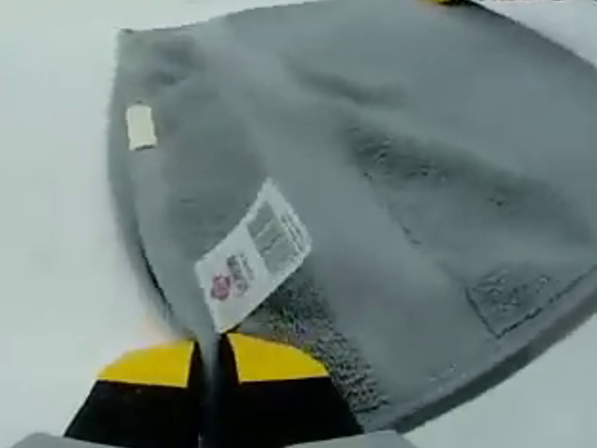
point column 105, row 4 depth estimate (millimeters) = 426
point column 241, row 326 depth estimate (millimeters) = 126
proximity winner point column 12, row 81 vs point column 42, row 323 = point column 42, row 323
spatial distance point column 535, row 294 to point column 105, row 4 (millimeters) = 544
